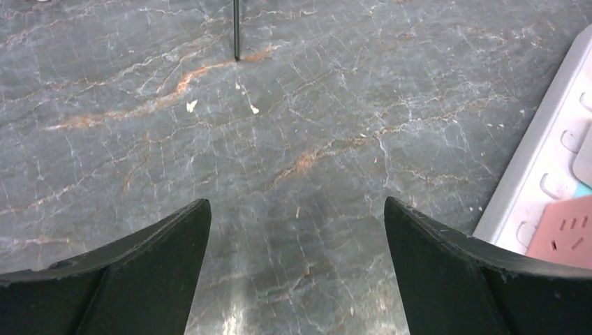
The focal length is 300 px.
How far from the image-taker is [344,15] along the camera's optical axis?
0.27 metres

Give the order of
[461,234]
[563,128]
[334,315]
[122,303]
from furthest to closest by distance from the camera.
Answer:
[563,128]
[334,315]
[461,234]
[122,303]

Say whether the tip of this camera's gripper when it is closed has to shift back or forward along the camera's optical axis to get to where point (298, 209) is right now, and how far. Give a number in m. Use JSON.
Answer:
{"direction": "forward", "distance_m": 0.061}

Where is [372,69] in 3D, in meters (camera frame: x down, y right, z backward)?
(-0.083, 0.060, -0.254)

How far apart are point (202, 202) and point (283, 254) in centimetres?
8.0

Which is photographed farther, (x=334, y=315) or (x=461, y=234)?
(x=334, y=315)

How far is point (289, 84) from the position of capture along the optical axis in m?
0.24

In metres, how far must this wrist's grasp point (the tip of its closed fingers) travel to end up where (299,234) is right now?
0.06

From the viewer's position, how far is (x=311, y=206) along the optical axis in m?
0.21

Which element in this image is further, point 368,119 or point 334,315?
point 368,119

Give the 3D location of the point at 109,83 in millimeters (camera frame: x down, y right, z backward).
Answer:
(-65, -146, -228)

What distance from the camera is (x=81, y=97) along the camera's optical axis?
0.731ft

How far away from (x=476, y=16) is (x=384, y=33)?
0.10 metres

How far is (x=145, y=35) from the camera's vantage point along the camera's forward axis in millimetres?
244

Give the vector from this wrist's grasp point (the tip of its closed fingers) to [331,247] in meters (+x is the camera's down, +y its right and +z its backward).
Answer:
(0.035, 0.023, -0.055)

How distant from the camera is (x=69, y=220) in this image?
0.639 feet

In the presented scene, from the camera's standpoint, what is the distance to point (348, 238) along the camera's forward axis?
20.7cm

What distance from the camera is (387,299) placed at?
19.6 centimetres

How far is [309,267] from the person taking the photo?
0.20 m

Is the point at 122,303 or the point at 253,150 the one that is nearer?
the point at 122,303

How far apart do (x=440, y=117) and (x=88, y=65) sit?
0.28 meters

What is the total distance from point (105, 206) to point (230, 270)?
0.09 m

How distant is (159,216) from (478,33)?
0.31 m

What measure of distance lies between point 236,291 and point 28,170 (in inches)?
6.41

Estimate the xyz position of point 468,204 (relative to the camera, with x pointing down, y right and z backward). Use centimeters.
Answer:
(2.7, 12.5, -22.3)

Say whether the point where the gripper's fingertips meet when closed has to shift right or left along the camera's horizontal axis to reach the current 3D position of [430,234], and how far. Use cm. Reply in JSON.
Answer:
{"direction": "right", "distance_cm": 4.4}

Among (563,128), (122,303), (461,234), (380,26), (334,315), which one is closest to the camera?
(122,303)
